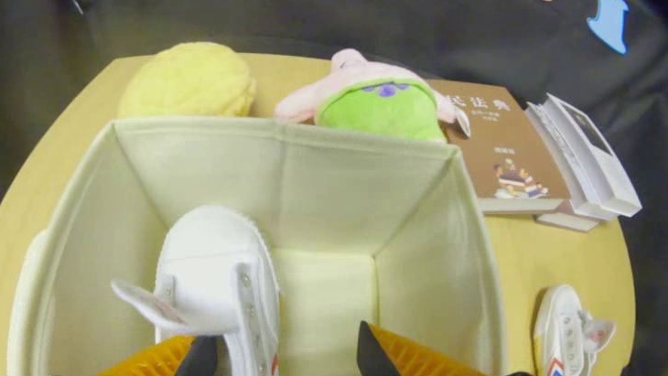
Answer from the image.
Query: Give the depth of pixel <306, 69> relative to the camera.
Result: Pixel <306, 69> has a depth from the camera of 19.0in.
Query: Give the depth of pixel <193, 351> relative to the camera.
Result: Pixel <193, 351> has a depth from the camera of 3.9in.
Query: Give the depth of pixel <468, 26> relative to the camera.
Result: Pixel <468, 26> has a depth from the camera of 21.1in.
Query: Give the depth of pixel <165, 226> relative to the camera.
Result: Pixel <165, 226> has a depth from the camera of 8.0in.
